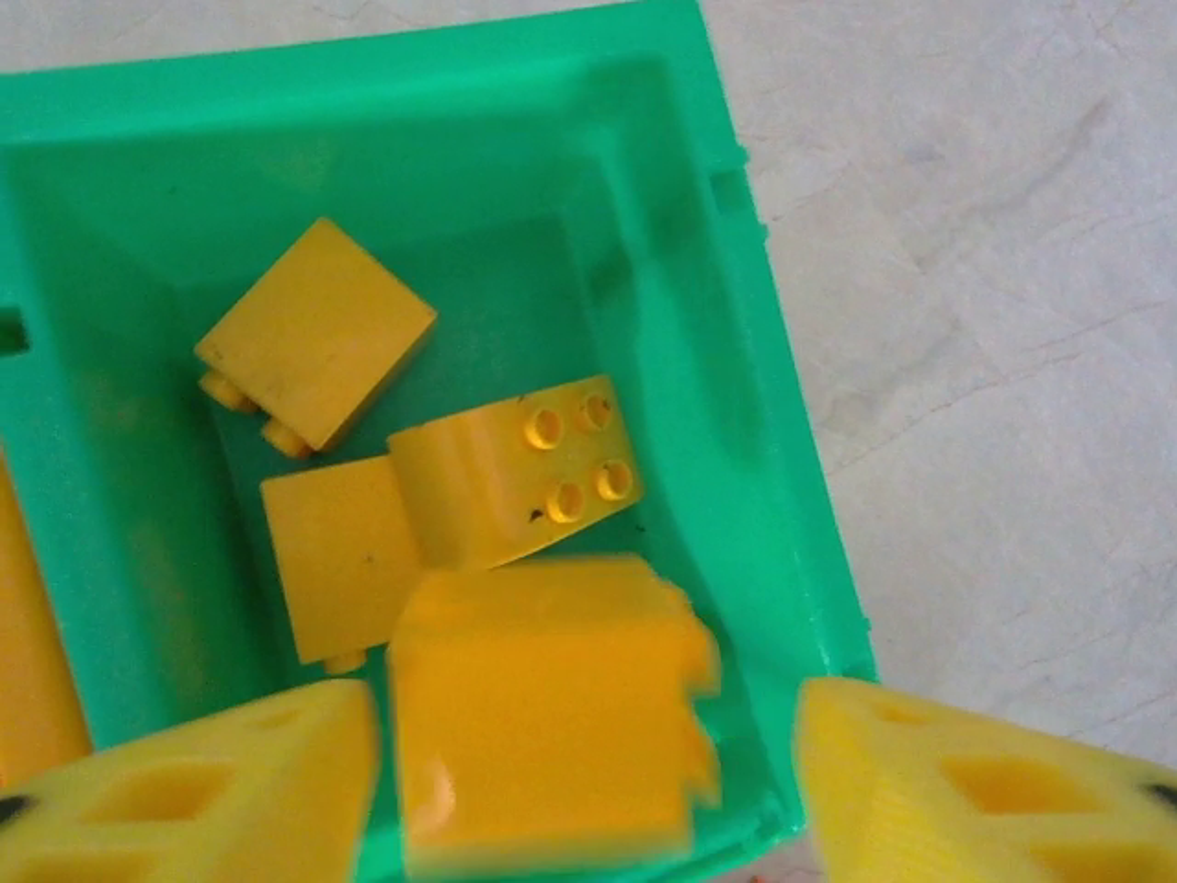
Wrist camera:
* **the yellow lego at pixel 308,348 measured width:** 4.0 cm
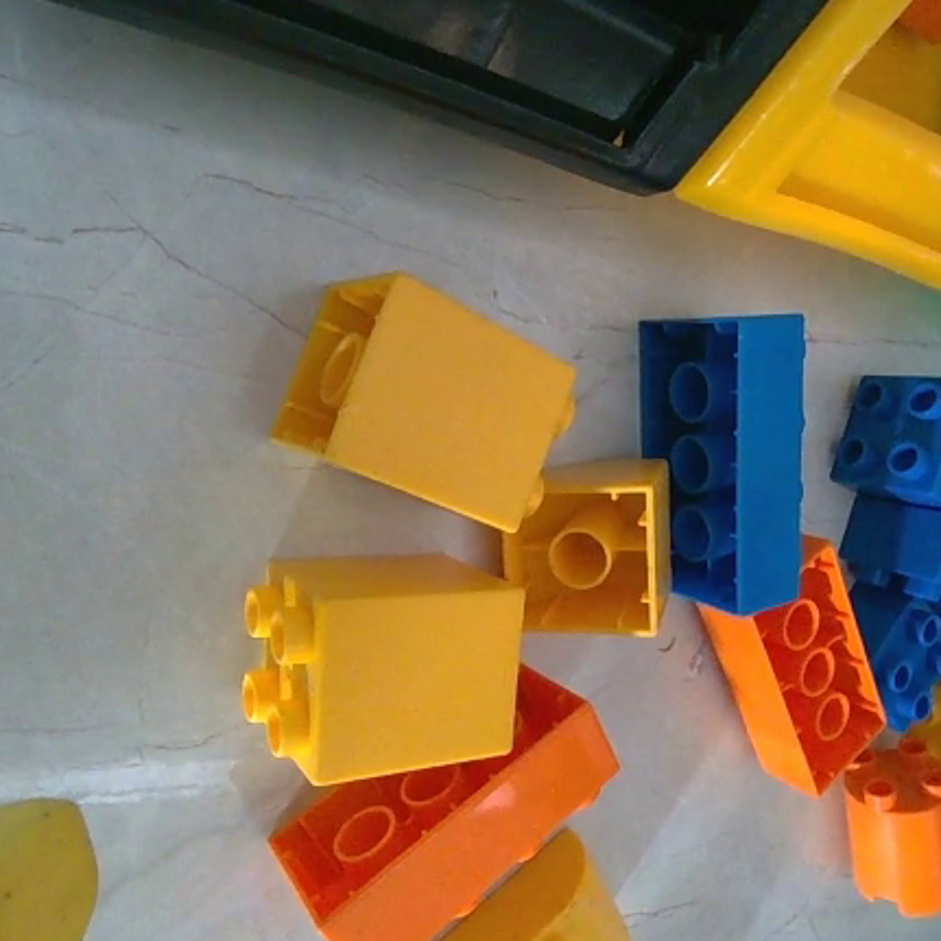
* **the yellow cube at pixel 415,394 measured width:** 3.1 cm
